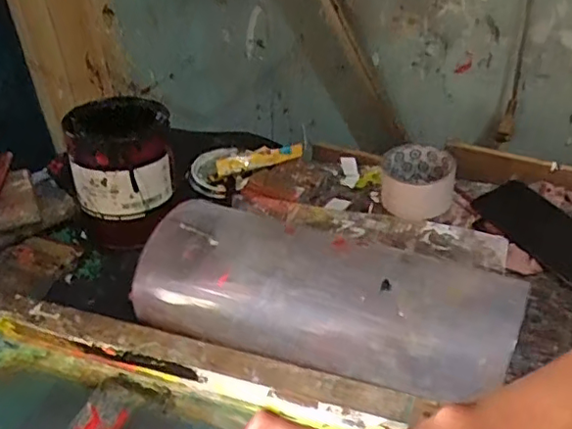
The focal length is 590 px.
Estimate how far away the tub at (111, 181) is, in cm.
65.7
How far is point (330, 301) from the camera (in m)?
0.447
